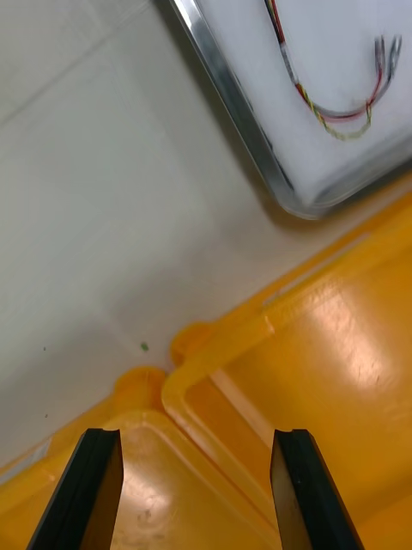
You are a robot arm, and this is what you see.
<question>depth from camera for pixel x=170, y=381</question>
<answer>22.2 cm</answer>
<question>Is it the case that pixel x=312, y=394 lies farther from the camera than pixel x=259, y=542? True or false?</question>
<answer>false</answer>
<question>Distance, pixel x=312, y=394 to pixel x=170, y=381?</question>
<answer>15.8 cm</answer>
<question>Of pixel x=266, y=193 and pixel x=342, y=436, which has the smaller depth?</question>
<answer>pixel x=266, y=193</answer>
<question>pixel x=361, y=278 further than 50 cm from cam
True or false?</question>
<answer>false</answer>
<question>What's the z-distance of pixel x=336, y=403 from the camera?</question>
<answer>31.7 cm</answer>
